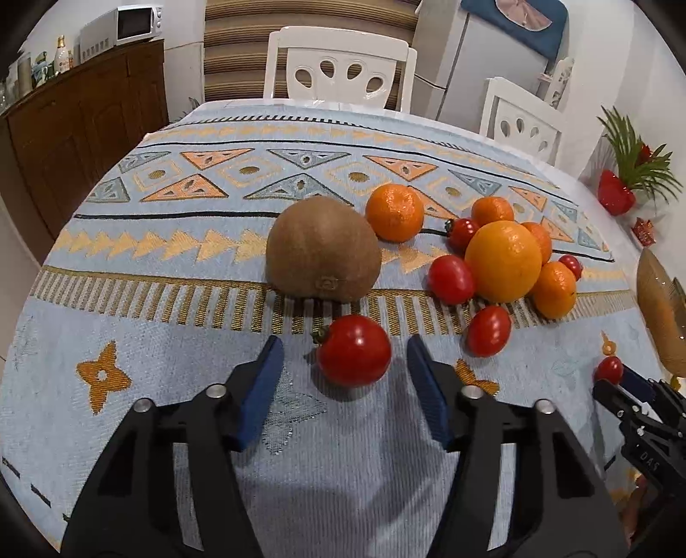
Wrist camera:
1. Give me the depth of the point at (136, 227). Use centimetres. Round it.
16 centimetres
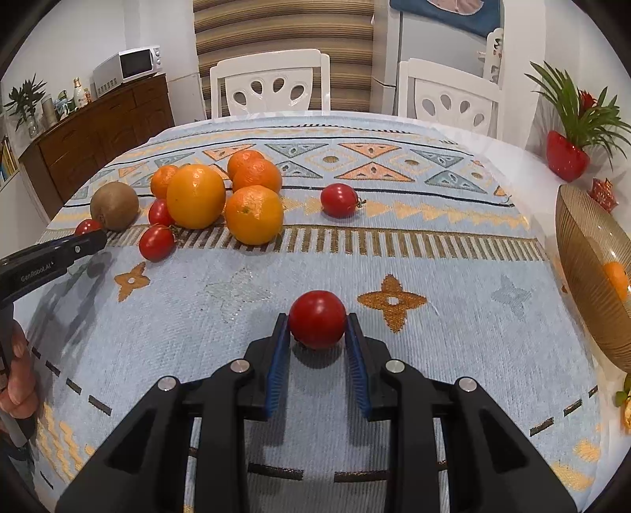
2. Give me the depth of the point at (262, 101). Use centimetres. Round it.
60 centimetres
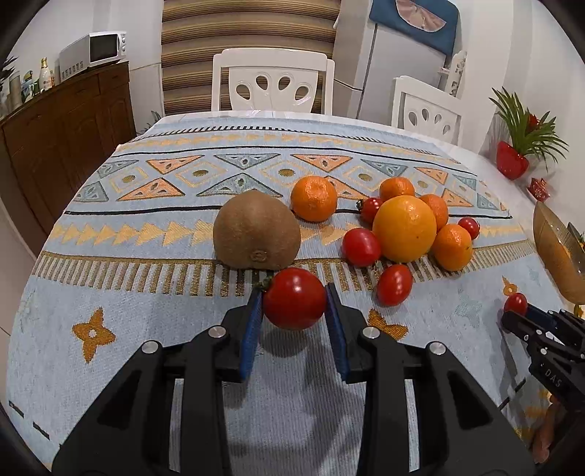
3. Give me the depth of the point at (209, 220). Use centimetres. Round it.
19 centimetres
